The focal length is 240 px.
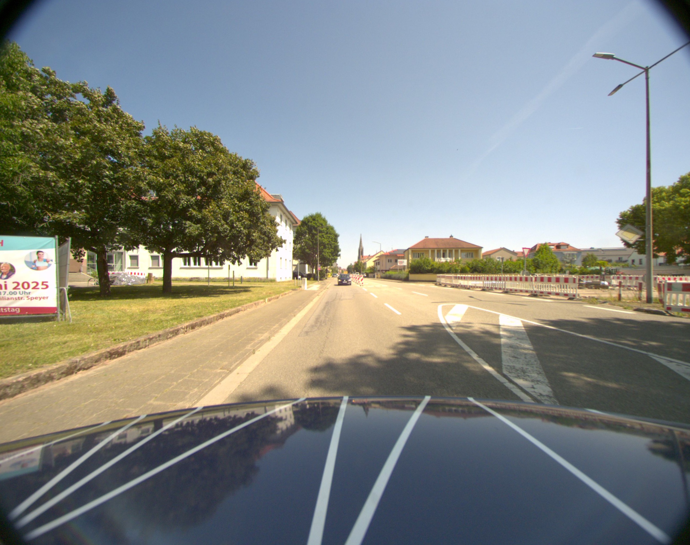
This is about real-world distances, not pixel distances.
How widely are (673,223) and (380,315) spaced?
36.3 metres

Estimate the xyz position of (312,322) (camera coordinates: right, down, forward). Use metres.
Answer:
(-1.14, 1.61, 8.21)

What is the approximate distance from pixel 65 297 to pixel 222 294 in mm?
9452

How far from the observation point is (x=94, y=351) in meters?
4.13

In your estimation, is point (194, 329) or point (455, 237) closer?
point (194, 329)

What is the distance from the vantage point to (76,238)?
1168cm

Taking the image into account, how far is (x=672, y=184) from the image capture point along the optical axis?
26557mm

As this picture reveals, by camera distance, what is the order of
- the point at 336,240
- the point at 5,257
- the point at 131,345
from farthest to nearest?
the point at 336,240 > the point at 5,257 > the point at 131,345

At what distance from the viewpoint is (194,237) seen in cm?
1106

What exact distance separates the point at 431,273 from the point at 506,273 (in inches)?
349

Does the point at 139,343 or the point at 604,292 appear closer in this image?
the point at 139,343

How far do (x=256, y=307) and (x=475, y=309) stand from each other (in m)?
8.89

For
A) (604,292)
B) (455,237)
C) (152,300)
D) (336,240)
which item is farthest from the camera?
(455,237)

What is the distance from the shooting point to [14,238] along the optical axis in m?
12.8

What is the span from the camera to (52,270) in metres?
5.44

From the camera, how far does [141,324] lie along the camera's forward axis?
6.07 meters

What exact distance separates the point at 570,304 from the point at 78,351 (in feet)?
50.9

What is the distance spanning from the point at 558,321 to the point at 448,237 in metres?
53.3

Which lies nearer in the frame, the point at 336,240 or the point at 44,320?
the point at 44,320

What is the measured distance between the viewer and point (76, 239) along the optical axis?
1290 centimetres

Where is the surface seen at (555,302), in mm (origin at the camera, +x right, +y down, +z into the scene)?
(9426, 1242, 10935)

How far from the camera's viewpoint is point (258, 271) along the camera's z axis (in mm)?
31390

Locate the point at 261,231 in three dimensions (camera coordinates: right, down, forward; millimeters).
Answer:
(-4985, -2552, 14287)
